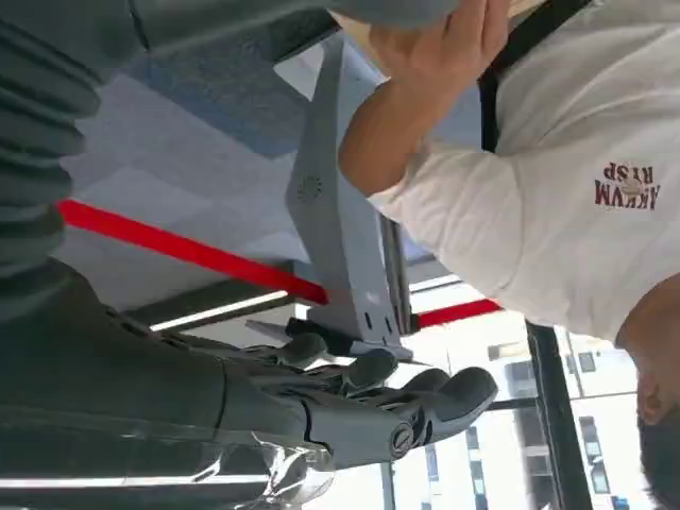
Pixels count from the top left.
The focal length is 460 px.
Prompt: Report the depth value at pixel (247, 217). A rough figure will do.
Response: Roughly 3.0 metres.

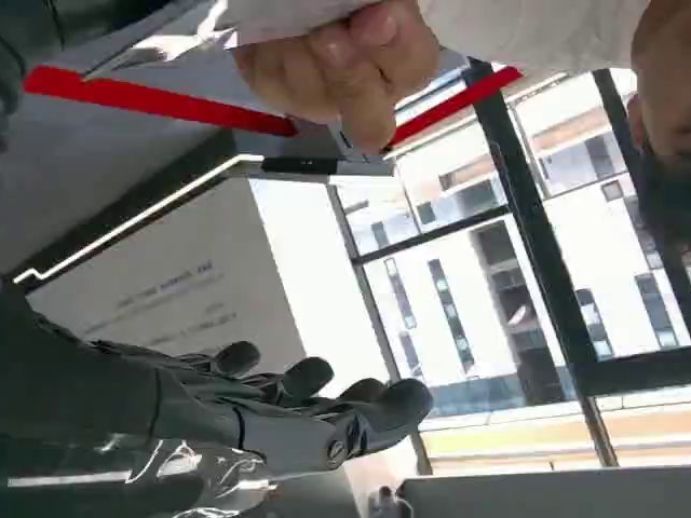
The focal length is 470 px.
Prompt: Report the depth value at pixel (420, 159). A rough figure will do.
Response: Roughly 3.8 metres.

